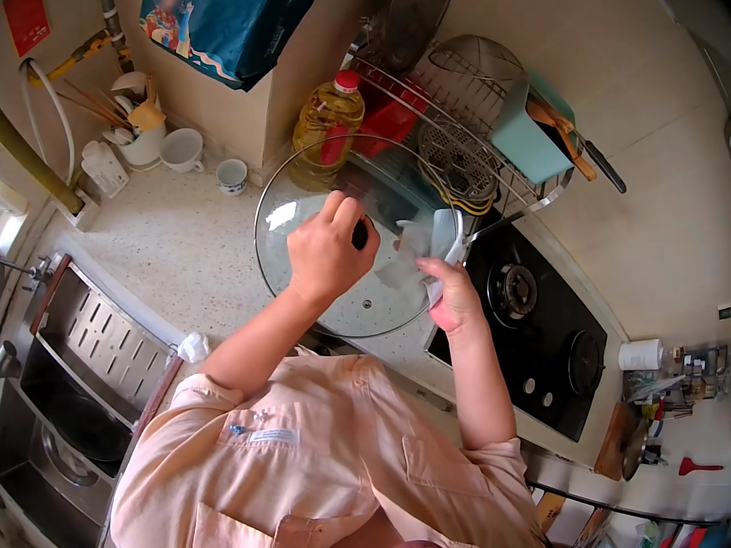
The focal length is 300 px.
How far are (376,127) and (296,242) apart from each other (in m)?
0.37

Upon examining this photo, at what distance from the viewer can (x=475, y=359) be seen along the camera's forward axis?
1.092 ft

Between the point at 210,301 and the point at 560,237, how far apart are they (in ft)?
3.25

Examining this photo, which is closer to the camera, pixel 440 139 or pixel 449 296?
pixel 449 296

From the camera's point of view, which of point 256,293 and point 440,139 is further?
point 440,139

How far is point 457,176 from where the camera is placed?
0.59m

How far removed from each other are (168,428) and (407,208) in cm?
68.1

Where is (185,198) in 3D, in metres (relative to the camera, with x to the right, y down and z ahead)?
(-0.362, -0.155, 0.515)

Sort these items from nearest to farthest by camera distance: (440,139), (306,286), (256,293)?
(306,286) → (256,293) → (440,139)

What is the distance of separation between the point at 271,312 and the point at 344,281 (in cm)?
8.7

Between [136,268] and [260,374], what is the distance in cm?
37.2

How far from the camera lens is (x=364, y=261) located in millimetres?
310

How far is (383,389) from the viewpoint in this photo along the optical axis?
37.1 centimetres

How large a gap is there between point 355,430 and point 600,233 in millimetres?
942

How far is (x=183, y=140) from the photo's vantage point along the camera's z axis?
462 millimetres

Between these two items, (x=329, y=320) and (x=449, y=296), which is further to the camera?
(x=329, y=320)

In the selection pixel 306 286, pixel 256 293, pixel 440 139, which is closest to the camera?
pixel 306 286

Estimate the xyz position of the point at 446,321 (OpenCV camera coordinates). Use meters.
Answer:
(0.097, 0.057, 0.347)

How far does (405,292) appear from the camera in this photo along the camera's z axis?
1.171ft

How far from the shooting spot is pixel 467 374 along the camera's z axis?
0.34 metres

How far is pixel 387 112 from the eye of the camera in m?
0.55

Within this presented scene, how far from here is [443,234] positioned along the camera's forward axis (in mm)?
345

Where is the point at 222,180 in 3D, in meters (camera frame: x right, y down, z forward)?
(-0.267, -0.177, 0.501)
